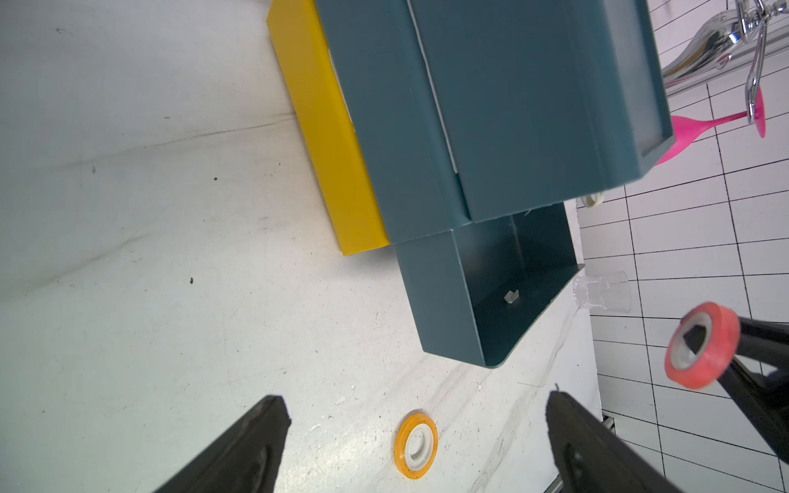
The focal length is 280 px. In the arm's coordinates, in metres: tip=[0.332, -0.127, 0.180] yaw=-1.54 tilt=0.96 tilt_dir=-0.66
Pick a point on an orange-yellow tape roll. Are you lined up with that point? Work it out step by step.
Orange-yellow tape roll: pixel (412, 459)
Going straight down, the gripper lands at: (263, 351)
Gap right in the image ≈ 0.158 m
Gap up in the image ≈ -0.116 m
Image right, in the arm's axes = (cos(yaw), sin(yaw)) = (cos(-1.54), sin(-1.54)) = (0.031, -1.000)
Image up, in the arm's axes = (-sin(yaw), cos(yaw)) = (1.000, 0.031)
Move = gap right × image right + gap up × image up = 0.158 × (0.031, -1.000) + (-0.116) × (1.000, 0.031) = (-0.111, -0.162) m
Target = tip + move = (0.332, -0.127) + (-0.111, -0.162) = (0.221, -0.289) m
Length of the move = √((-0.111)² + (-0.162)²) = 0.196 m
Lined up (within 0.02 m)? 0.196 ≥ 0.02, so no
